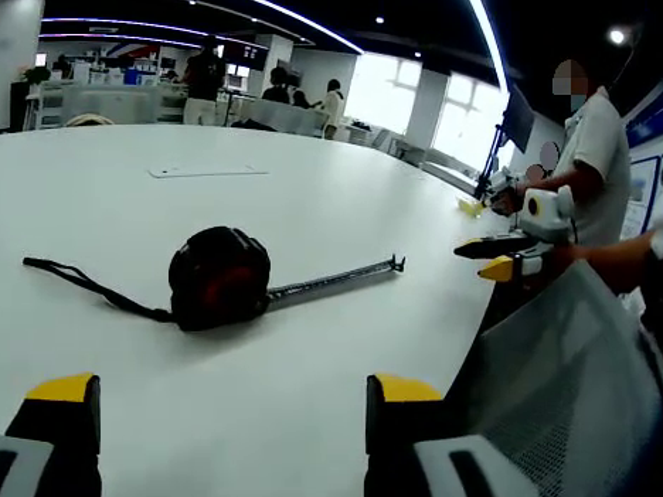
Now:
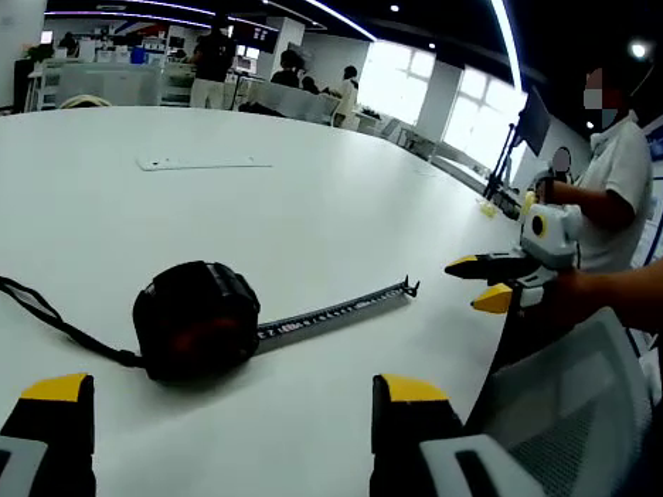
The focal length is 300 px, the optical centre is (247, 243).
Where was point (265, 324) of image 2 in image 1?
[274, 289]
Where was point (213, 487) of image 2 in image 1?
[240, 415]
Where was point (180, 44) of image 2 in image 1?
[171, 65]
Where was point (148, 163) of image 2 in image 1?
[158, 171]
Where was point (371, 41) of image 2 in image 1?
[359, 54]
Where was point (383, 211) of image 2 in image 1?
[372, 208]
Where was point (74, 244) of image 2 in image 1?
[103, 234]
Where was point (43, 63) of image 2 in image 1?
[40, 84]
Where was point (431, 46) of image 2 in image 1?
[417, 54]
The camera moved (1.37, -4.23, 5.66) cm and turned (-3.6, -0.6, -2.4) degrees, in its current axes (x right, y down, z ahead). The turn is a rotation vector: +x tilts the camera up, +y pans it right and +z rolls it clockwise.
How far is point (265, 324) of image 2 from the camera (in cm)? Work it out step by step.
In image 1: (274, 289)
Lens distortion: small
With the camera's turn undone = (274, 289) rotated by (3.6, 0.6, 2.4) degrees = (275, 271)
Parallax in y = 271 − 324 = -53 px
Pixels from centre = 271 − 243 = 28 px
Depth = (focal length × move down − pixels from centre × move ahead) / parallax = (300 × (-4.23) − 28 × 5.66) / (-53) = (-1269 − 158.48) / (-53) = -1427.48 / (-53) = 26.9 cm
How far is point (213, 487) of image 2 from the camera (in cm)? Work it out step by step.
In image 1: (240, 415)
Lens distortion: too large to triangulate
Depth ≈ 14.1 cm
